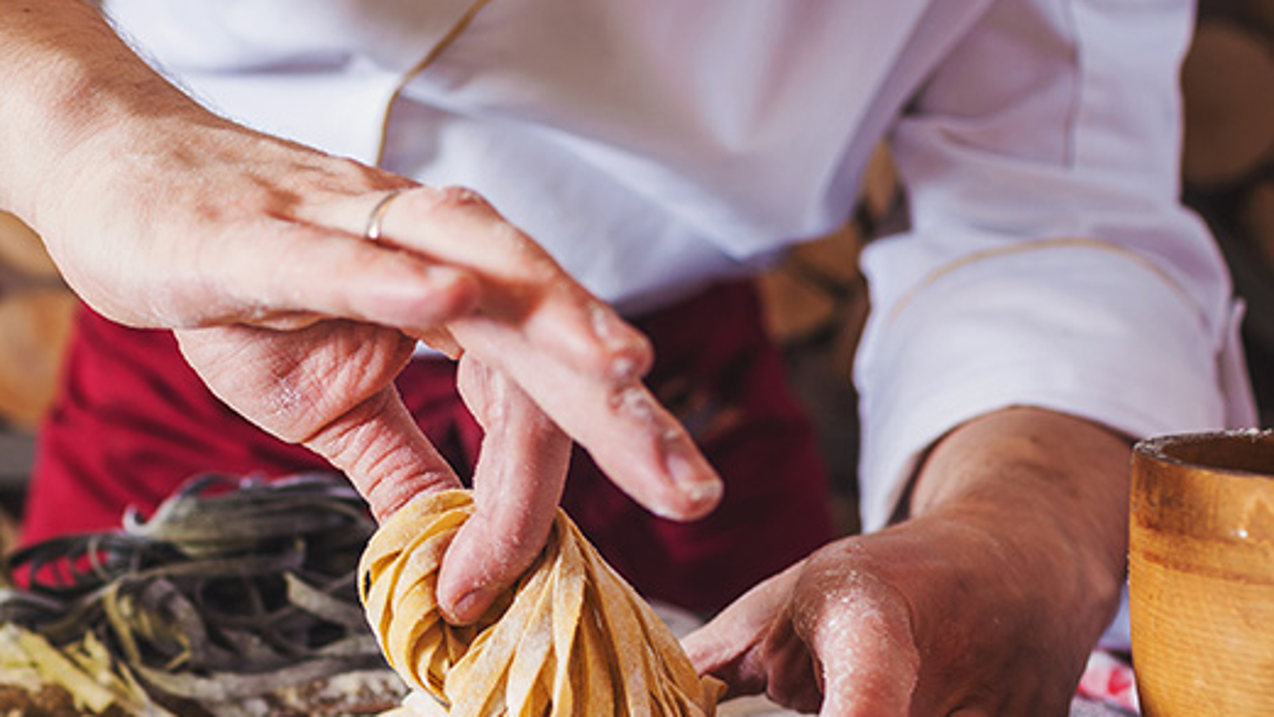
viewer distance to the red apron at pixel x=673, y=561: 34.6 inches
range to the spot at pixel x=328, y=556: 29.3 inches
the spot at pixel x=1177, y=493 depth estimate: 19.2 inches
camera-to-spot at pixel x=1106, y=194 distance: 30.5 inches
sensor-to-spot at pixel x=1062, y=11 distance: 31.0 inches
